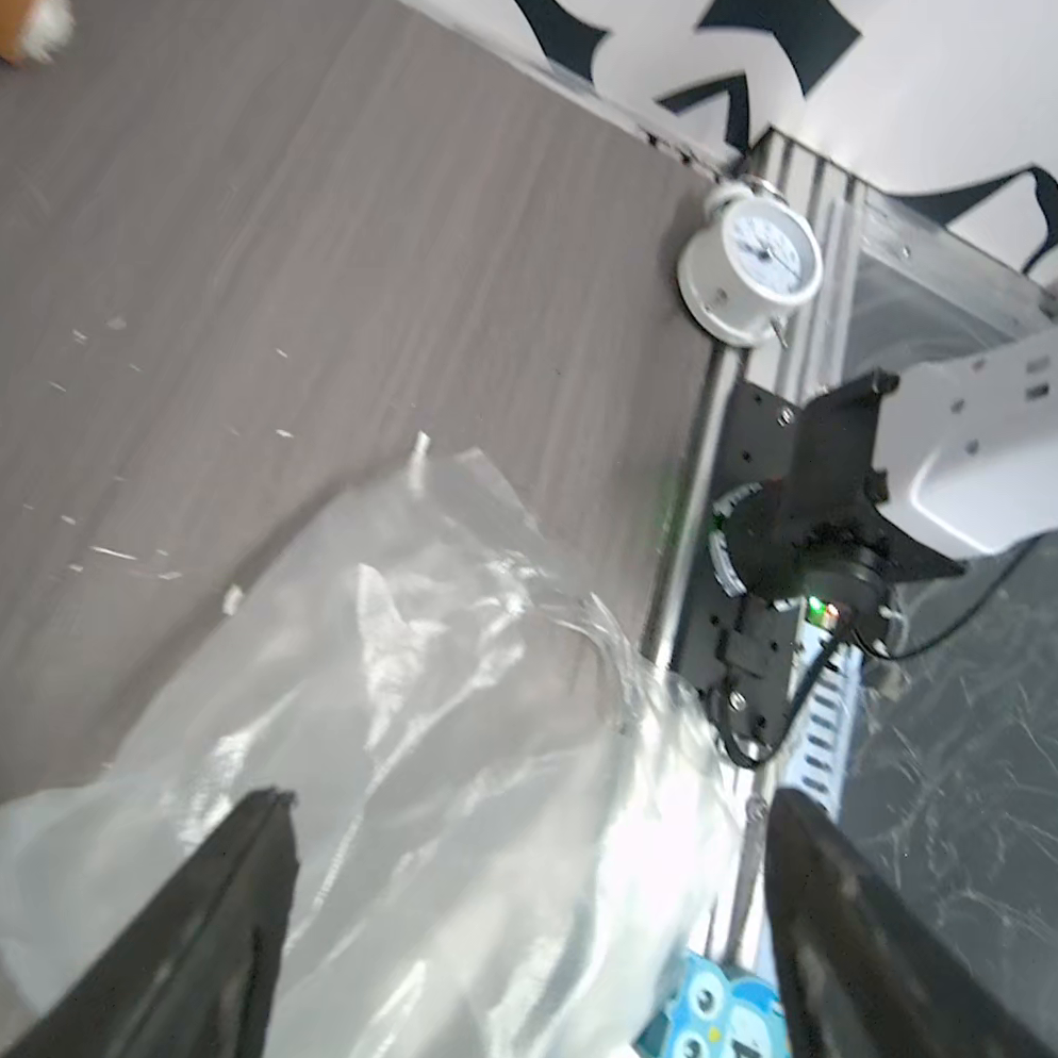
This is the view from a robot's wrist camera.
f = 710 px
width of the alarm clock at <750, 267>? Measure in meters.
0.094 meters.
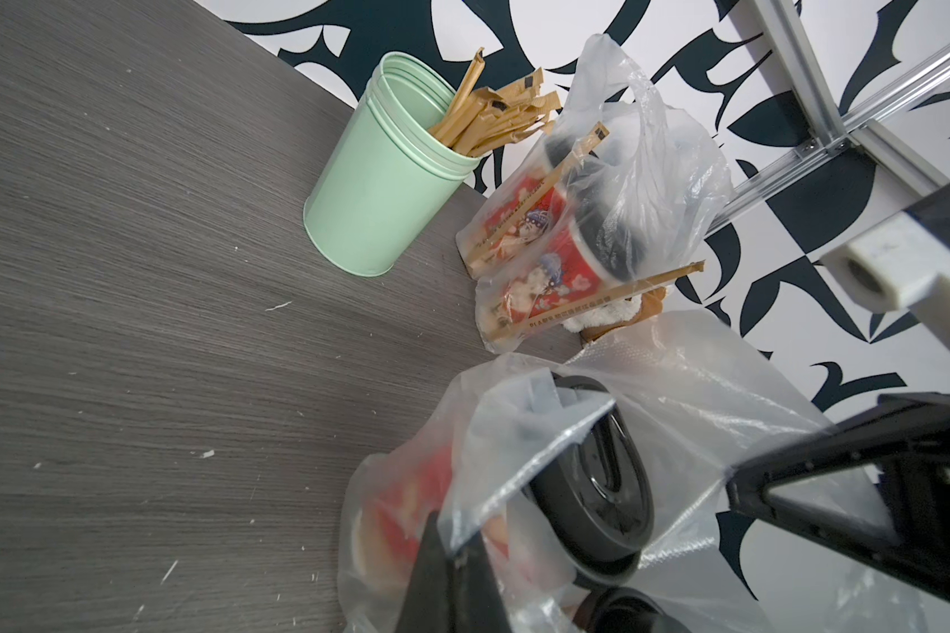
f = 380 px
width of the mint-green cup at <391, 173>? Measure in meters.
0.096 meters.
